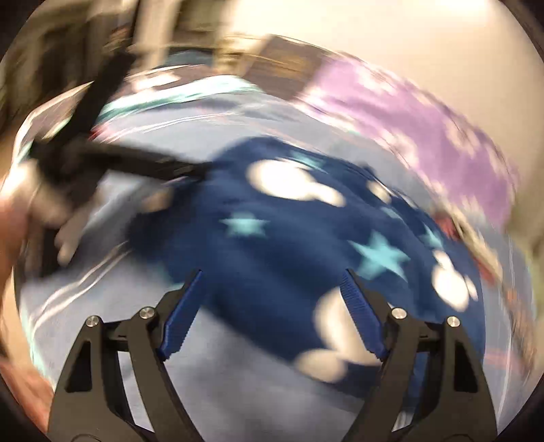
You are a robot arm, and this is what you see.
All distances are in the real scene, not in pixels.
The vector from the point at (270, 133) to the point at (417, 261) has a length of forty-four centimetres.
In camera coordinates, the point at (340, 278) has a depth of fifteen centimetres.
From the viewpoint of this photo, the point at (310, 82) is one hundred five centimetres away.
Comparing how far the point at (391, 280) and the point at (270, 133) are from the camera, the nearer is the point at (391, 280).
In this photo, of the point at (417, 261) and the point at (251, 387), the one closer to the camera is the point at (251, 387).
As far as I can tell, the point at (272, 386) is eleven centimetres from the camera.
